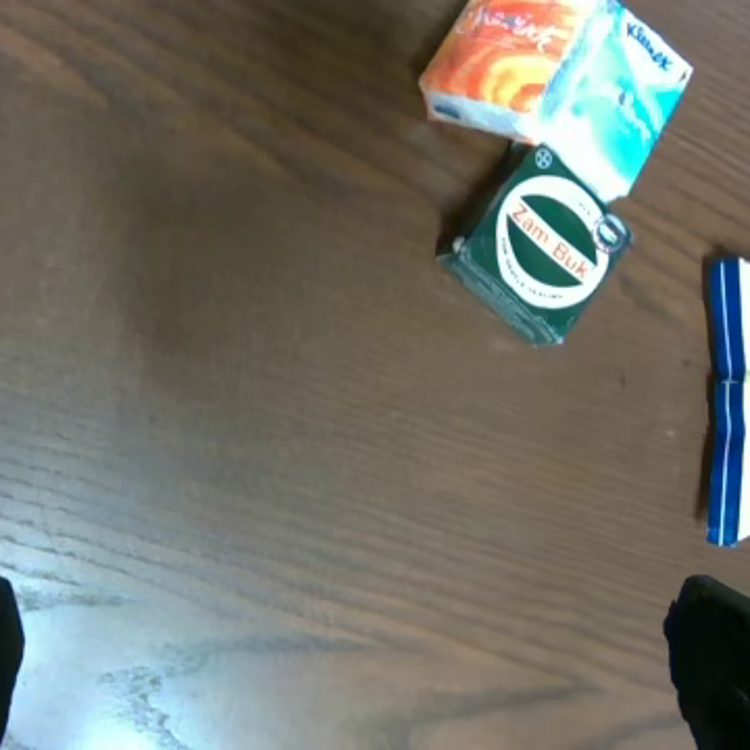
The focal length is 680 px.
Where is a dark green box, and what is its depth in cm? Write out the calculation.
Location: (534, 259)
Endpoints: (493, 308), (590, 194)
Apparent size = √((590 - 493)² + (308 - 194)²) = 150 px
Physical size ≈ 6.5 cm
Depth = focal length · physical size / apparent size = 680 · 6.5 / 150 = 29.5 cm
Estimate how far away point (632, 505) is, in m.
0.327
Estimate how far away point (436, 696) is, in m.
0.301
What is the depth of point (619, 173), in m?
0.291
